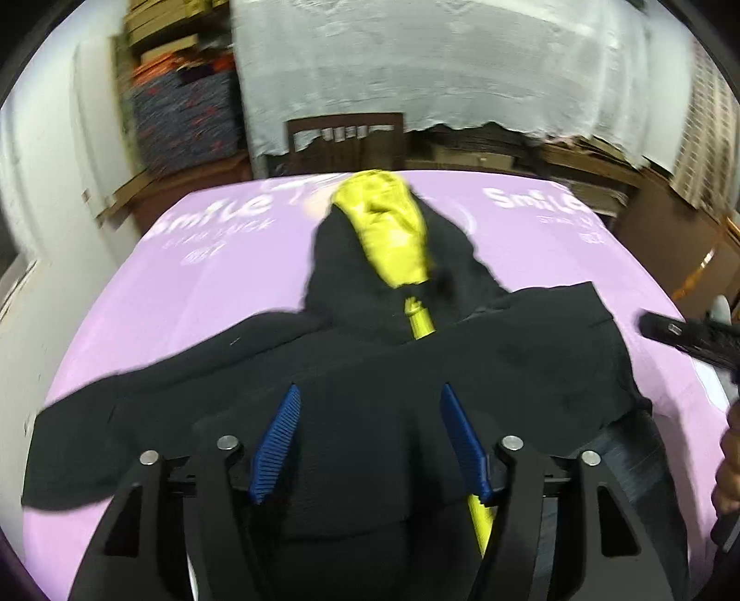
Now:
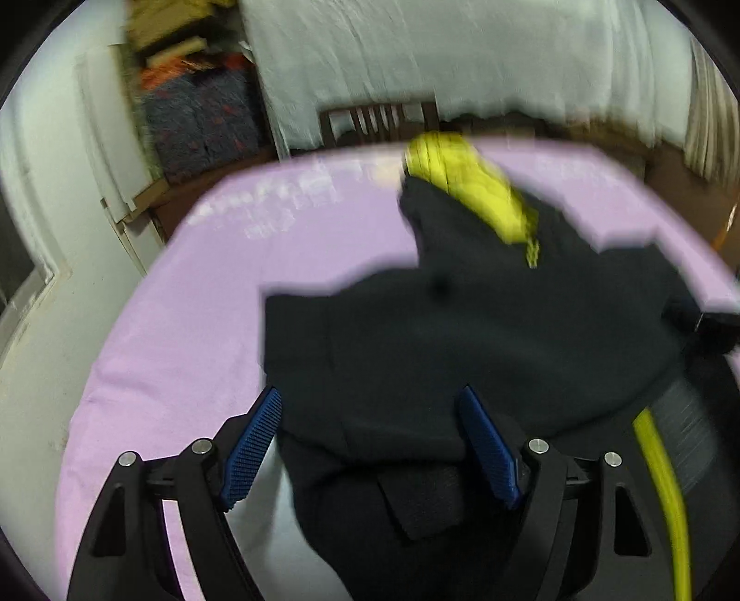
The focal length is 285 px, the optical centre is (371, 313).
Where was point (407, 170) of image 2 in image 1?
[335, 198]
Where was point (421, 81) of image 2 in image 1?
[394, 93]
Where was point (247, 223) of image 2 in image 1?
[189, 244]
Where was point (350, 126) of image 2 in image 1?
[317, 137]
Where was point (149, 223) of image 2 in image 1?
[127, 217]
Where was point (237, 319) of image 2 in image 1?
[159, 341]
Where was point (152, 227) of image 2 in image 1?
[130, 221]
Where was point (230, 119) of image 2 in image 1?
[210, 120]
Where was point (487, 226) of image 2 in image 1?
[379, 268]
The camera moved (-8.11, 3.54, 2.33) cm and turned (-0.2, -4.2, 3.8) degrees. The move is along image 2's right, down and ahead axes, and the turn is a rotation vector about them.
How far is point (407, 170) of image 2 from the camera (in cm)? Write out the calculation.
Same point in image 1: (335, 198)
Lens distortion: too large to triangulate
Depth ≈ 34.7 cm
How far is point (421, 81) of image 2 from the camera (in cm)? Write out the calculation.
Same point in image 1: (394, 93)
Lens distortion: too large to triangulate
Depth ≈ 73.7 cm
